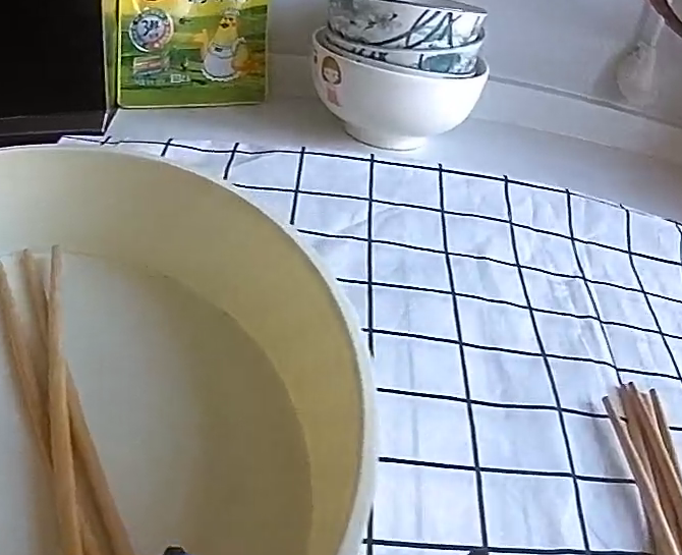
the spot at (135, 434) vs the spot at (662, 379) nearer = spot at (135, 434)
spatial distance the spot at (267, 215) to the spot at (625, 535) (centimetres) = 20.3
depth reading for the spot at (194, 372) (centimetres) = 24.4
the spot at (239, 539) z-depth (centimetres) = 18.9
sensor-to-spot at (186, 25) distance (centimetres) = 47.8
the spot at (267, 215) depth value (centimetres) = 23.5
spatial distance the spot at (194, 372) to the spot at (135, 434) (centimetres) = 3.8
